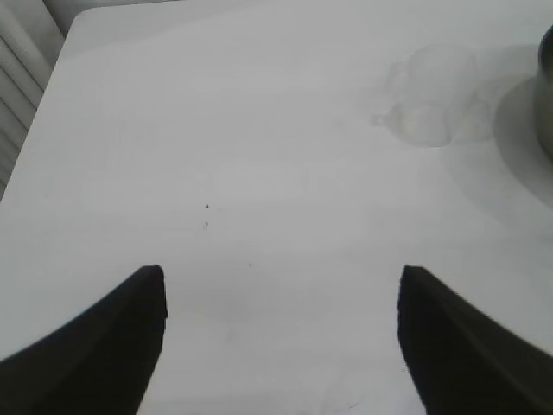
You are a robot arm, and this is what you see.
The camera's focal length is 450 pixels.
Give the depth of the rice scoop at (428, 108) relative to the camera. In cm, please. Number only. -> 47.6
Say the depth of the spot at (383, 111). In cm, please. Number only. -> 47.6
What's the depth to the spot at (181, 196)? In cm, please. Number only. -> 42.5
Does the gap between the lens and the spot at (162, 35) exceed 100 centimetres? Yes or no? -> No.
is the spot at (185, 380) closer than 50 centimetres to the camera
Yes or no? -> Yes.
